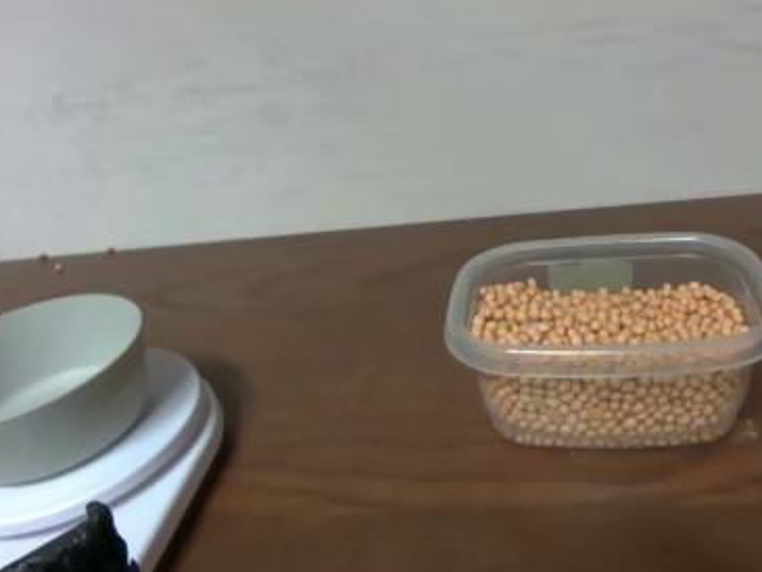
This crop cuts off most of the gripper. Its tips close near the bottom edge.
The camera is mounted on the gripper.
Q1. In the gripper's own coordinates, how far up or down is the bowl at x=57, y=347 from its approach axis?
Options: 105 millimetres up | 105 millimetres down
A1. 105 millimetres down

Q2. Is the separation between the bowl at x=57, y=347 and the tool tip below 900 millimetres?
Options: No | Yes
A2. Yes

